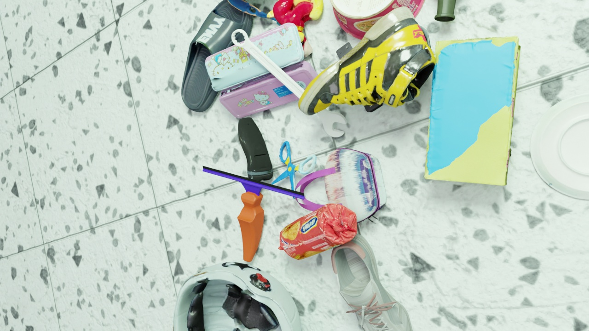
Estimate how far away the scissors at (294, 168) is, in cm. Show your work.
Opposite edges: (287, 140), (274, 185)
Physical span parallel to the image plane ≈ 9.0 cm
Span in the image = √((287 − 274)² + (185 − 140)²) = 47 px
Focal length ≈ 420 px
Depth = focal length × physical span / span in the image = 420 × 9.0 / 47 = 80.4 cm
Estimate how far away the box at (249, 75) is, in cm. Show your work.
Opposite edges: (213, 89), (303, 50)
Physical span parallel to the image plane ≈ 19.1 cm
Span in the image = √((303 − 213)² + (89 − 50)²) = 98 px
Depth = focal length × physical span / span in the image = 420 × 19.1 / 98 = 81.9 cm
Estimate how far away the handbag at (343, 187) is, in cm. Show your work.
Opposite edges: (295, 186), (384, 186)
Physical span parallel to the image plane ≈ 16.6 cm
Span in the image = 384 − 295 = 89 px
Depth = focal length × physical span / span in the image = 420 × 16.6 / 89 = 78.3 cm
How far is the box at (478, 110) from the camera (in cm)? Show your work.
Opposite edges: (478, 38), (466, 182)
Physical span parallel to the image plane ≈ 22.5 cm
Span in the image = √((478 − 466)² + (182 − 38)²) = 144 px
Depth = focal length × physical span / span in the image = 420 × 22.5 / 144 = 65.6 cm
